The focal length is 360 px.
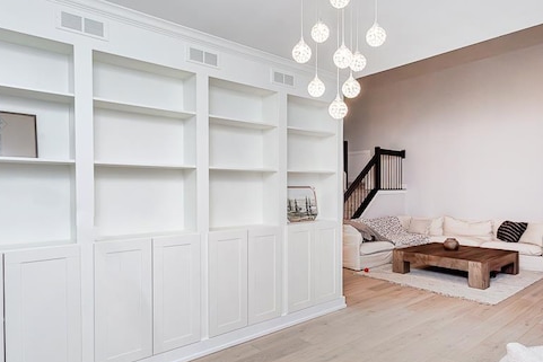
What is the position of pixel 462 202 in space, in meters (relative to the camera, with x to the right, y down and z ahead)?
(3.85, 0.43, 6.96)

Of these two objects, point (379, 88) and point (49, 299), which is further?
point (379, 88)

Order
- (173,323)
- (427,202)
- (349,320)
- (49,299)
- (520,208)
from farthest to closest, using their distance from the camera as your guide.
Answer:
(427,202) > (520,208) > (349,320) > (173,323) > (49,299)

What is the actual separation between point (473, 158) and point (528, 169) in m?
0.99

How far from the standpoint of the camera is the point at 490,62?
21.8 ft

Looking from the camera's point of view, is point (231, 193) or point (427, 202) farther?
point (427, 202)

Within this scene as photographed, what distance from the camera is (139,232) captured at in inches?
119

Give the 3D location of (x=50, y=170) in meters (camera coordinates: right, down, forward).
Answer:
(-1.54, -0.07, 2.66)

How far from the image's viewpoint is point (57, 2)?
2.47 metres

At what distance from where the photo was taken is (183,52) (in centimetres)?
298

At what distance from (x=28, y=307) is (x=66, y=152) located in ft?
3.50

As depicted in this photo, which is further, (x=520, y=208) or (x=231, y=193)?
(x=520, y=208)

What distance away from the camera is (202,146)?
119 inches

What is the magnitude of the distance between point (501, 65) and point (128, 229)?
695cm

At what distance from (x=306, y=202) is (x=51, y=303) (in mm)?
2428

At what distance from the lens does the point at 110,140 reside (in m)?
2.94

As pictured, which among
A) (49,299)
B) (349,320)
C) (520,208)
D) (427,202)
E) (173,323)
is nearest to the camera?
(49,299)

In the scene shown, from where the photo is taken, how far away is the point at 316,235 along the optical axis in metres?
3.77

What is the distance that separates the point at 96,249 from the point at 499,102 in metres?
7.03

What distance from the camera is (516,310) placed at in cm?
364

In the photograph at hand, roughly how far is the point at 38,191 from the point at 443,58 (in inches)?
283

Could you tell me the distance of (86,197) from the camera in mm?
2513

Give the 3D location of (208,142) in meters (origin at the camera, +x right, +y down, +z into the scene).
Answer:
(-0.52, -0.32, 3.08)
